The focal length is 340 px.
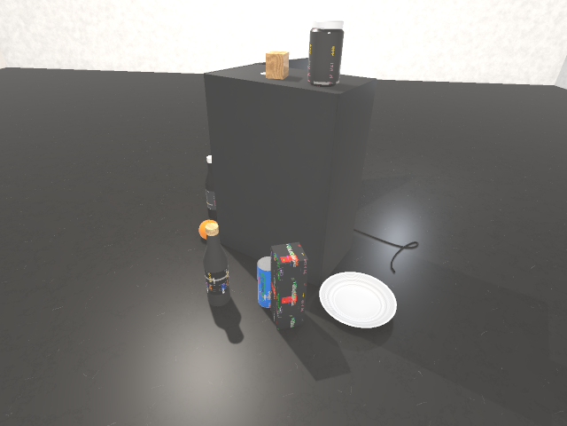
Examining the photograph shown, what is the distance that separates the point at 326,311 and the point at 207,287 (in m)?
0.307

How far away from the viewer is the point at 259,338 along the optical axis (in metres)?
0.809

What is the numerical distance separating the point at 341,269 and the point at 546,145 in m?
1.812

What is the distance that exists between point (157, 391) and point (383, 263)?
705mm

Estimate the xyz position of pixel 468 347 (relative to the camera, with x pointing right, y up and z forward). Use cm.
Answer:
(43.4, -31.5, 80.1)

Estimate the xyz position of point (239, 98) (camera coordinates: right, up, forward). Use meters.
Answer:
(-0.107, 0.277, 0.830)

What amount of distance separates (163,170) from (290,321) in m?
1.074

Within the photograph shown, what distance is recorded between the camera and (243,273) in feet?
3.290

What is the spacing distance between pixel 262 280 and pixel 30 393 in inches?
20.51

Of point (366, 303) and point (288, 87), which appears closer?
point (288, 87)

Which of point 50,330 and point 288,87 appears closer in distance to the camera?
point 288,87

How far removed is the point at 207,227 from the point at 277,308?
0.814ft

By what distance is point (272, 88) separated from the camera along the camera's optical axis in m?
0.768

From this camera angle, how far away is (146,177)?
1.535 meters

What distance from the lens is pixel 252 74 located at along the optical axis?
33.69 inches

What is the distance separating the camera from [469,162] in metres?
1.772

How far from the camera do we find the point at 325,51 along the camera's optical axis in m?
0.706

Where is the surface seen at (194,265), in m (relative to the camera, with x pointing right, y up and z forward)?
(-0.269, -0.159, 1.028)

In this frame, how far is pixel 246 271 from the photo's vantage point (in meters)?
1.013

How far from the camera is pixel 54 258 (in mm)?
1042
